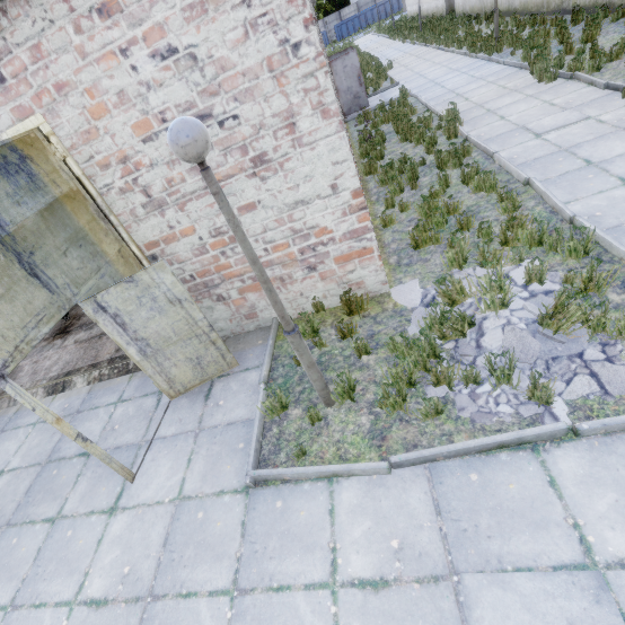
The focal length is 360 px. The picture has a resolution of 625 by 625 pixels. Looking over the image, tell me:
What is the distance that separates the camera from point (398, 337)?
5.11m

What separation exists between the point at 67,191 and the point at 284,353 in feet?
12.3

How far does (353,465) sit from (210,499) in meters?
1.81

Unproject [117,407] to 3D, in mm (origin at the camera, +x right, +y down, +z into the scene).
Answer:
(-3458, 1700, 6210)

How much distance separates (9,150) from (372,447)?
210 inches

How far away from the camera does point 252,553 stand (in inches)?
139

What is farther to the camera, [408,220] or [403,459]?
[408,220]

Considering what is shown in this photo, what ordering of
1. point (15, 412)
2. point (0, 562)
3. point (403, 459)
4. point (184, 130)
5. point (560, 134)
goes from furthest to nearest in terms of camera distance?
point (560, 134)
point (15, 412)
point (0, 562)
point (403, 459)
point (184, 130)

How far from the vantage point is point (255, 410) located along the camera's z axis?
5.01 metres

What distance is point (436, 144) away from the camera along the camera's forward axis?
33.3ft

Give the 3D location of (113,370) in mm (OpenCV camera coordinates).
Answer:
(-4043, 1188, 7125)

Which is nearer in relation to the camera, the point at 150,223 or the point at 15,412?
the point at 150,223

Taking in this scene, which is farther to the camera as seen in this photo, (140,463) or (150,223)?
(150,223)

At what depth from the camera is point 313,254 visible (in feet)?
18.4

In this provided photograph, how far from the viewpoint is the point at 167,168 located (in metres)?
4.83

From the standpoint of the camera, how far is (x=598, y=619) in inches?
94.7

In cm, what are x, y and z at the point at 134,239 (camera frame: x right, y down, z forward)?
(-272, -110, 547)

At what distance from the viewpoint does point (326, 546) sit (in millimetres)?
3344

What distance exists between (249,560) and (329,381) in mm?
2267

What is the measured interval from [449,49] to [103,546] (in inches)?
953

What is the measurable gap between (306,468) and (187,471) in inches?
69.6

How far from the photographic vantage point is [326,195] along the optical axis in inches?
199

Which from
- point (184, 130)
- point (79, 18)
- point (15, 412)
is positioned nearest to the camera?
point (184, 130)
